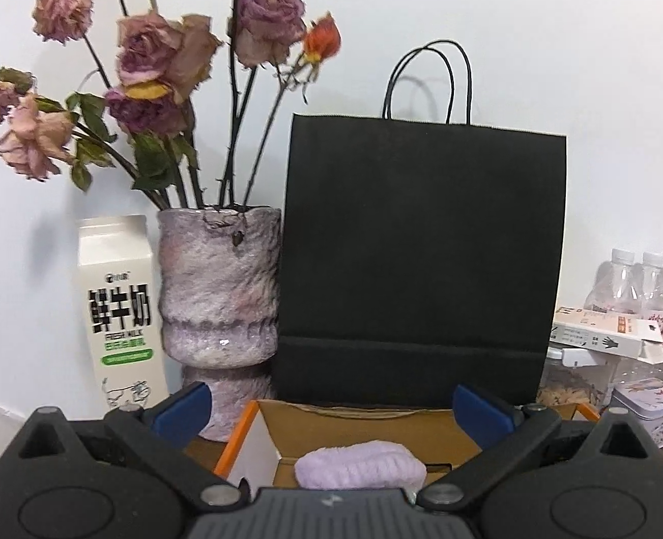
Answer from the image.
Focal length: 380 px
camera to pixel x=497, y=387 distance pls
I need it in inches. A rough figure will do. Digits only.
13
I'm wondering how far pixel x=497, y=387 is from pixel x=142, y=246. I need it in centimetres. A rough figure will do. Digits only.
36
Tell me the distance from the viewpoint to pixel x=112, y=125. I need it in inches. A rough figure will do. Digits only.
13
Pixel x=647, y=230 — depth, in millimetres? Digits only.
394
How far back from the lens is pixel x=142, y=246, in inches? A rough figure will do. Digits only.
13
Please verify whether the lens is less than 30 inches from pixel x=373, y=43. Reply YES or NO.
YES.
